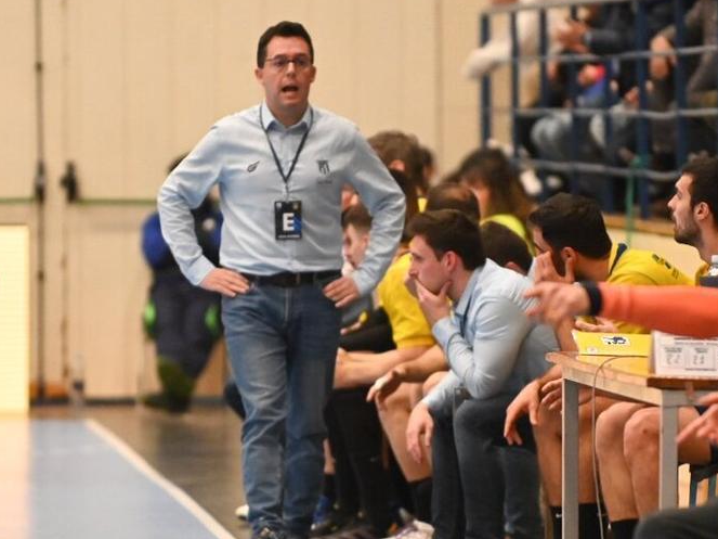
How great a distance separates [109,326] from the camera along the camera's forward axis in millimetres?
25919

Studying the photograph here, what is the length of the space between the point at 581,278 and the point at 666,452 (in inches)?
96.1

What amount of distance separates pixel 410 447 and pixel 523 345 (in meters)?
0.66

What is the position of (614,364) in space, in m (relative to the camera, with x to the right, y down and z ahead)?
(0.58, 0.21, 10.11)

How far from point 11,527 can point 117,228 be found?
34.3ft

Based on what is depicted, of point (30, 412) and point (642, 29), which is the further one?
point (30, 412)

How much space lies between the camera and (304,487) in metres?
13.6

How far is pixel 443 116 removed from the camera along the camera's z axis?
1048 inches

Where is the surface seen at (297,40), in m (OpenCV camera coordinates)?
(-0.19, -0.69, 13.59)

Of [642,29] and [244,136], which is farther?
[642,29]

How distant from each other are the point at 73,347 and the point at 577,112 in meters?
5.11

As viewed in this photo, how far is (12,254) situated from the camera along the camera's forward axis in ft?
79.1

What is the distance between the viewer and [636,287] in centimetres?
836

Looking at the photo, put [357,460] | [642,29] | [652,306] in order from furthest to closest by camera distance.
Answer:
1. [642,29]
2. [357,460]
3. [652,306]

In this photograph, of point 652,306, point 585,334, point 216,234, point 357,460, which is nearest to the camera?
point 652,306

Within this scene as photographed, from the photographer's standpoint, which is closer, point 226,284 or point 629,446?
point 629,446

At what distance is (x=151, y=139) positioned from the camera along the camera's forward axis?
85.2ft

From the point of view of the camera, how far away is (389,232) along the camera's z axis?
13955 millimetres

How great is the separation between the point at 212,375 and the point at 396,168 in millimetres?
9403

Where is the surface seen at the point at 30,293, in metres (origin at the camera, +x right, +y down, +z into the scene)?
(-1.88, 0.14, 25.76)

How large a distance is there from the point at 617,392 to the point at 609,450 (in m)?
1.44

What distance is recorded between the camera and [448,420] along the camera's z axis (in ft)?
44.0

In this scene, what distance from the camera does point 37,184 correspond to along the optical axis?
25688 millimetres
